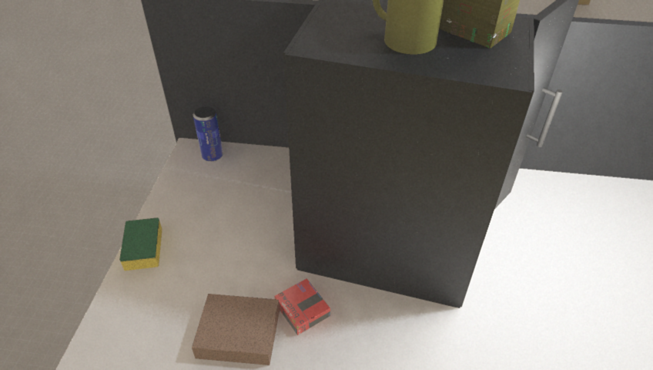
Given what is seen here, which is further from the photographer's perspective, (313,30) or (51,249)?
(51,249)

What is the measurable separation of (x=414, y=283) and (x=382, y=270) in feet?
0.22

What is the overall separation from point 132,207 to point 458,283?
1.57 meters

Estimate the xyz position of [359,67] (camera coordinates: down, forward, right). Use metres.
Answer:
(-0.158, 0.702, 0.044)

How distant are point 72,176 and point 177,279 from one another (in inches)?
58.05

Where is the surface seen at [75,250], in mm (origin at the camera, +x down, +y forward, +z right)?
(246, 1971, -946)

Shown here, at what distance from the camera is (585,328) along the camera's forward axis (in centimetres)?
96.8

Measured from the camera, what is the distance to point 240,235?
1.13 m

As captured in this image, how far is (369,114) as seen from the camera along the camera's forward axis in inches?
29.51

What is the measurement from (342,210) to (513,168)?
1.452 ft

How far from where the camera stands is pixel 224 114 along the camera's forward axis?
4.235 feet

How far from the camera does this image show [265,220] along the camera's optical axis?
115.8 cm

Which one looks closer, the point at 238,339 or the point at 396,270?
the point at 238,339

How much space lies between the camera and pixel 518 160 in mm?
1128

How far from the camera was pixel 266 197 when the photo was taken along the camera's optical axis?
3.964ft

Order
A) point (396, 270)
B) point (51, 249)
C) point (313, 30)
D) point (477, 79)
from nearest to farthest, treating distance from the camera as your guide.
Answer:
point (477, 79) → point (313, 30) → point (396, 270) → point (51, 249)

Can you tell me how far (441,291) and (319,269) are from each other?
0.787 feet

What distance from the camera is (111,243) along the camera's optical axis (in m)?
1.99

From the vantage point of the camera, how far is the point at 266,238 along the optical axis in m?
1.12

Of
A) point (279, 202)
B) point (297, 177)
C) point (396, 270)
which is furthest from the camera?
point (279, 202)

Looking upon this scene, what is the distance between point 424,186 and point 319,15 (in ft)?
1.01

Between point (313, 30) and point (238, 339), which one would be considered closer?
point (313, 30)

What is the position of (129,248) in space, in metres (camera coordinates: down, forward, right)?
(0.128, 1.051, -0.396)
